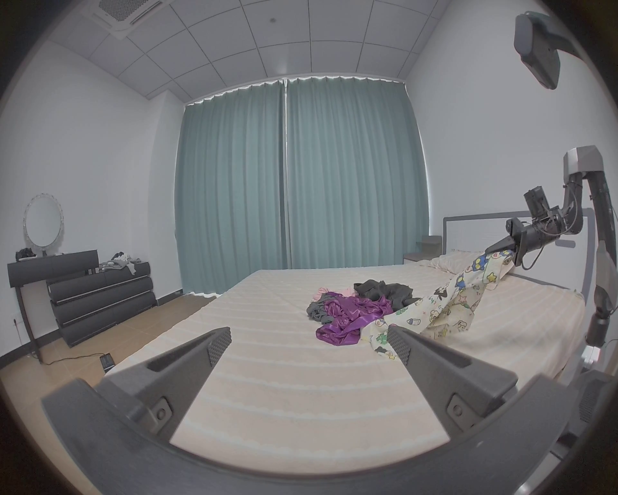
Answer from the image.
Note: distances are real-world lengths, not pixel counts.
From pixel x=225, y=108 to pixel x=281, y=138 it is 3 ft.
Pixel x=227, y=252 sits 6 ft from the camera.
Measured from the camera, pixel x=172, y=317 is 4 ft away.
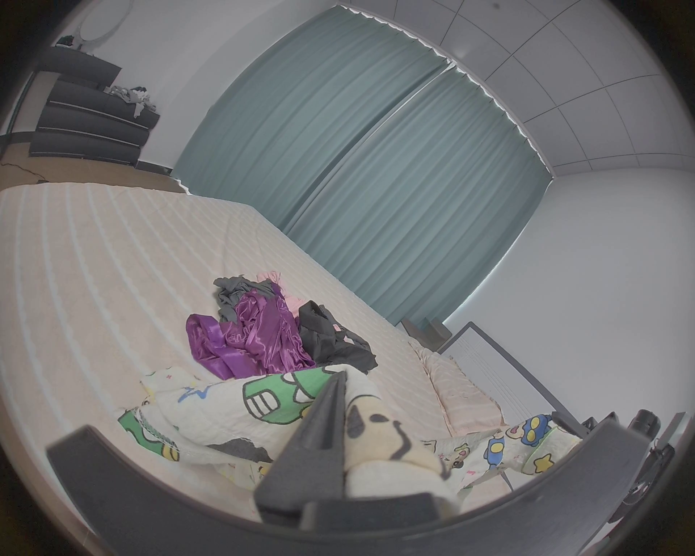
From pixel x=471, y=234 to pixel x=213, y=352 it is 6 ft.
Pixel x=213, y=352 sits 1 ft from the camera.
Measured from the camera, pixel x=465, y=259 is 5 ft away.
